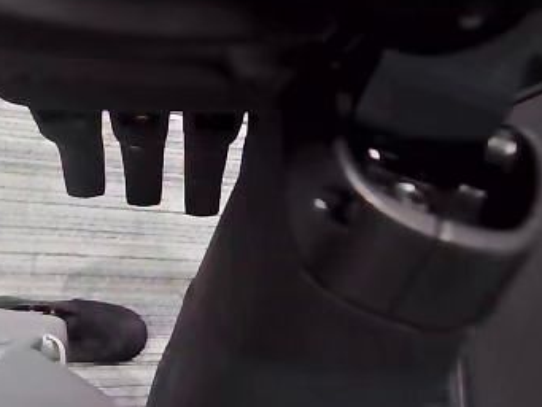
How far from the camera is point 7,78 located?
0.066 m

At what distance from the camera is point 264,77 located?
6.6 centimetres

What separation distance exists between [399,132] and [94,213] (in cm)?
61.7

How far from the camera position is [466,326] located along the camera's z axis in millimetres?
68

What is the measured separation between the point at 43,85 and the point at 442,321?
65 millimetres

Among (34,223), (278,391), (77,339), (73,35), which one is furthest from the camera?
(34,223)

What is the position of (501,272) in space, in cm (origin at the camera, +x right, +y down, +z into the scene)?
(2.7, 0.8, 6.3)

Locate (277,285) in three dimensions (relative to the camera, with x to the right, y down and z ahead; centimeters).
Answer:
(0.1, 1.2, 7.2)

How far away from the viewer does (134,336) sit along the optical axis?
0.535m

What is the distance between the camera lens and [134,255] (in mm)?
632

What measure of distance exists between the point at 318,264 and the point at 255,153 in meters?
0.021

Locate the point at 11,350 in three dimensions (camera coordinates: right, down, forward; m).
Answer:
(-0.146, 0.084, 0.253)

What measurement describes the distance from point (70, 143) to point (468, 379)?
45.8 centimetres

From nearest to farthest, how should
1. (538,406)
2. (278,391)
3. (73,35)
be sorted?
1. (73,35)
2. (278,391)
3. (538,406)

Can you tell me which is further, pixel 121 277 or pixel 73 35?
pixel 121 277

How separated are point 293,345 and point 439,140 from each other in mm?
37

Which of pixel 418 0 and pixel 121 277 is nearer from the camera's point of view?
pixel 418 0

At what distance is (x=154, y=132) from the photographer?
0.128 metres

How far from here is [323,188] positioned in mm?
65

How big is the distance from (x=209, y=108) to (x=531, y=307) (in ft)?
1.341

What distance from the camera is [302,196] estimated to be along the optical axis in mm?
66

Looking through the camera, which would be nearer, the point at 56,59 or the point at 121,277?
the point at 56,59

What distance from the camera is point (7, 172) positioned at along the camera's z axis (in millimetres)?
593
